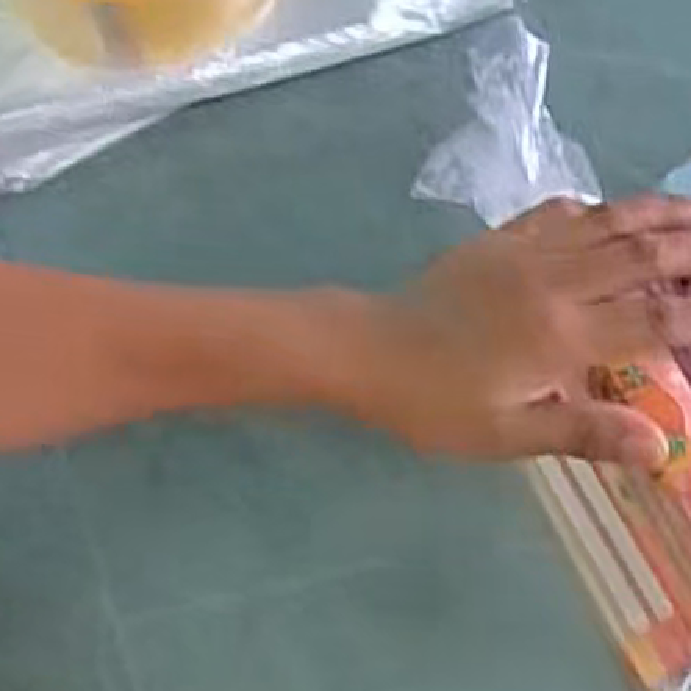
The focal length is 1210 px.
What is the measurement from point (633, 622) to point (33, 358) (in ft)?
0.818

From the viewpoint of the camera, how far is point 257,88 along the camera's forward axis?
2.041 ft

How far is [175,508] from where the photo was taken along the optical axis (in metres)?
0.531

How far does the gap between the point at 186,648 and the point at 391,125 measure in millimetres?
275

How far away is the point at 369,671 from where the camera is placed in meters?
0.496

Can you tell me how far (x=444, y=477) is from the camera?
1.693 ft

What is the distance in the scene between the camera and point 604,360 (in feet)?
1.374

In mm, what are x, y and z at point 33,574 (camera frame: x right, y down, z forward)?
(-130, 96, 522)

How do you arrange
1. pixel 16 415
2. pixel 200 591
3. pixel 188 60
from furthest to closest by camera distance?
pixel 188 60 → pixel 200 591 → pixel 16 415

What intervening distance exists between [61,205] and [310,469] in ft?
0.637

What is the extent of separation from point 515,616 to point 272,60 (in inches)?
11.87

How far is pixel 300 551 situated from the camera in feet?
1.702

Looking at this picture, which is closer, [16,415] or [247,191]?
[16,415]

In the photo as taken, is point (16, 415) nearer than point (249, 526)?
Yes

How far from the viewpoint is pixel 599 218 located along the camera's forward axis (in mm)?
428

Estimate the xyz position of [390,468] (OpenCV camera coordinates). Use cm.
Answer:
(2.0, 5.3, 52.6)

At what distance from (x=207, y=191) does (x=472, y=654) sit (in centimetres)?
26.8

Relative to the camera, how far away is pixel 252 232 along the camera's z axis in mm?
614

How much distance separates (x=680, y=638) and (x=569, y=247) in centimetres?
16.5

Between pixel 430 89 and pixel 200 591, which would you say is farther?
pixel 430 89

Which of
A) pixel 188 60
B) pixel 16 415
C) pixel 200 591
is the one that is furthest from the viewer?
pixel 188 60

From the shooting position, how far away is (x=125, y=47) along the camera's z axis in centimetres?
60.8

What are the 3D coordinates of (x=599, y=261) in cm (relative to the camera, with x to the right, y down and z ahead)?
(8.9, -2.9, 42.0)
